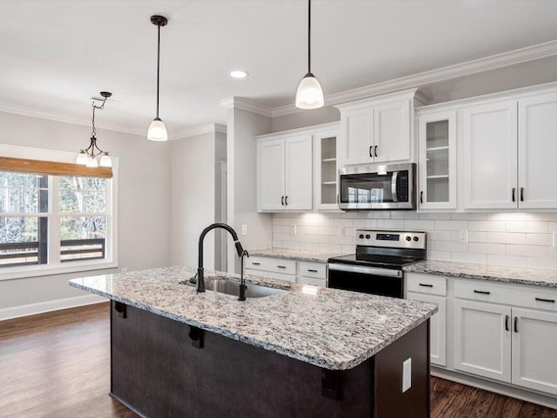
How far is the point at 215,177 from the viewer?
19.0ft

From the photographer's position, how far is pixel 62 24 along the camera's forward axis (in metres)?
2.68

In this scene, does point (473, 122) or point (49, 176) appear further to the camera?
point (49, 176)

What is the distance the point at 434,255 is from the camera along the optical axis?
3.59 metres

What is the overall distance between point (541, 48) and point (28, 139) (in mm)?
5589

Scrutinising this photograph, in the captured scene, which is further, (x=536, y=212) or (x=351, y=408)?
(x=536, y=212)

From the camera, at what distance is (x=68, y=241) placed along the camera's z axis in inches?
213

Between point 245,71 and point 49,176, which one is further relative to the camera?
point 49,176

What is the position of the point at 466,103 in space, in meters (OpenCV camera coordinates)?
(1.54, -0.86, 3.16)

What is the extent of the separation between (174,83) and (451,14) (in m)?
2.58

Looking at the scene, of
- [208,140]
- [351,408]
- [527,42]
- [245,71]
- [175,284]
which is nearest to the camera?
[351,408]

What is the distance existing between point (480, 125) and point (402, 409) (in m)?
2.34

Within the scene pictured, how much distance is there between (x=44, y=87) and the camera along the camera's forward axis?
404 centimetres

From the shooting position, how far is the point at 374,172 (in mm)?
3612

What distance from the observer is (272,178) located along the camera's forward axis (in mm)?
4523

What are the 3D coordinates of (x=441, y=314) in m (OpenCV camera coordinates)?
(1.29, 0.83, 3.03)

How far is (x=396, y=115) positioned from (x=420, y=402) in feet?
7.96

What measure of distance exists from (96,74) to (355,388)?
353cm

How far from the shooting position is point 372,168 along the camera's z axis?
3.63 m

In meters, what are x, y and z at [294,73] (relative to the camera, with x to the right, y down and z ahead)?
(0.15, -1.27, 3.63)

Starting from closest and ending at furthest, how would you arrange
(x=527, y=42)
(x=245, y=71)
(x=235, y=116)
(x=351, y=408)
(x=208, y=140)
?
(x=351, y=408) → (x=527, y=42) → (x=245, y=71) → (x=235, y=116) → (x=208, y=140)

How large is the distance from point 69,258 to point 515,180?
5.41 metres

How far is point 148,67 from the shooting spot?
3.46 metres
